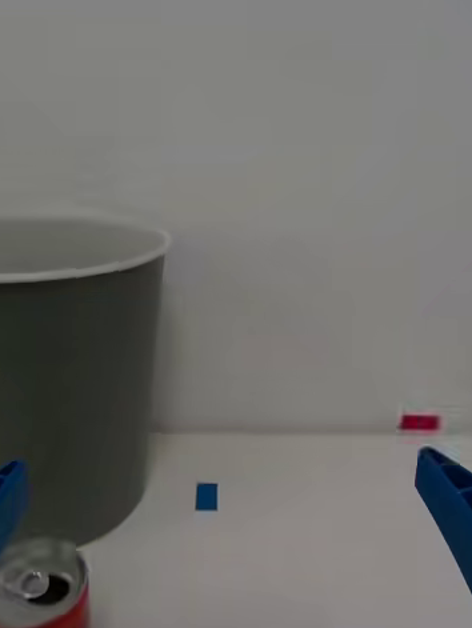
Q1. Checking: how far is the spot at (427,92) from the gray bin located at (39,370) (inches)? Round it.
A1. It's about 16 inches.

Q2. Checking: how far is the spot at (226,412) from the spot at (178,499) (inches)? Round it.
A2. It's about 5 inches.

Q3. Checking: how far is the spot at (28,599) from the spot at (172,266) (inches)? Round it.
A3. It's about 13 inches.

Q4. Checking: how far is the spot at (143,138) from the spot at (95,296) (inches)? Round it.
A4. It's about 8 inches.

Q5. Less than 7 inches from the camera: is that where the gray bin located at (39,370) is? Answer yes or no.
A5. No.

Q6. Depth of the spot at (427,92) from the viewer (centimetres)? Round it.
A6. I'd say 47 centimetres.

